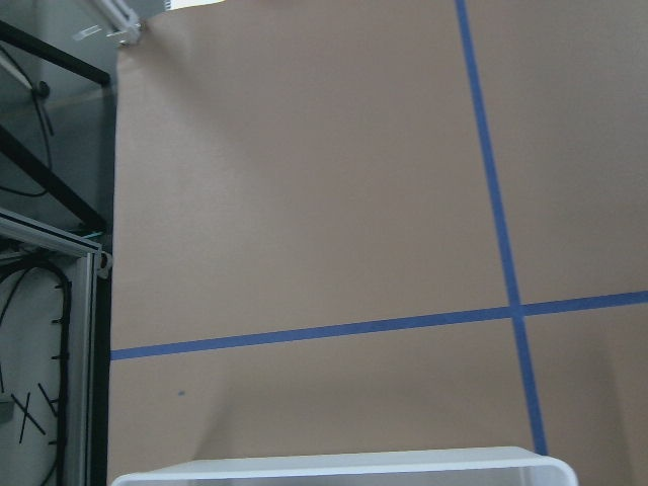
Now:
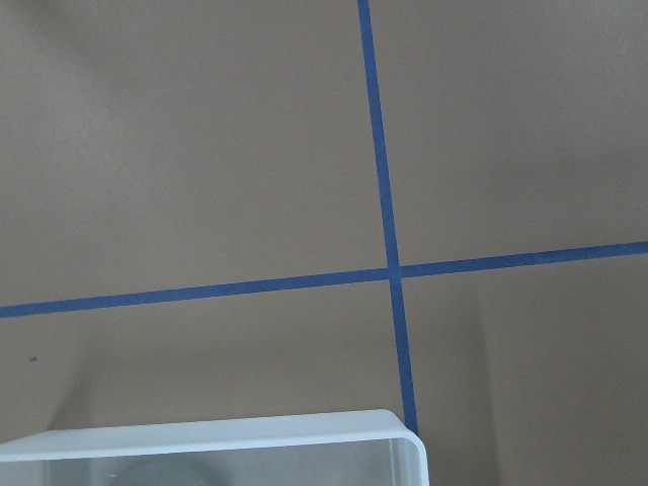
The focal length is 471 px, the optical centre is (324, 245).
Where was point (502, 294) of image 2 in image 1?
[629, 331]
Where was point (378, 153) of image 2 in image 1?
[492, 200]
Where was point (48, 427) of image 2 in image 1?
[194, 457]
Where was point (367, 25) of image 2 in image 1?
[474, 88]
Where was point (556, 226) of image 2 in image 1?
out of view
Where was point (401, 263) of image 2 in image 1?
[522, 302]
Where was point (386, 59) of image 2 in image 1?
[494, 116]
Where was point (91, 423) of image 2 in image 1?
[233, 454]
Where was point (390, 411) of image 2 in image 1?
[522, 448]
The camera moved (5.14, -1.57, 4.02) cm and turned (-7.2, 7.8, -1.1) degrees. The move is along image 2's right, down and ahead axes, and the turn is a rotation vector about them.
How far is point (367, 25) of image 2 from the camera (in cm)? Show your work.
In image 1: (474, 88)
Lens distortion: small
Corrected for the turn = (474, 88) rotated by (7.2, -7.8, 1.1) degrees = (415, 28)
Shift in x = 415 − 367 = 48 px
Pixels from centre = 415 − 324 = 91 px
Depth = (focal length × move right − pixels from centre × move ahead) ÷ shift = (471 × 5.14 − 91 × 4.02) ÷ 48 = (2420.94 − 365.82) ÷ 48 = 2055.12 ÷ 48 = 42.8 cm
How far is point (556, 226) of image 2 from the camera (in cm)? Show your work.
In image 1: out of view, so can't triangulate
Depth ≈ 39.0 cm
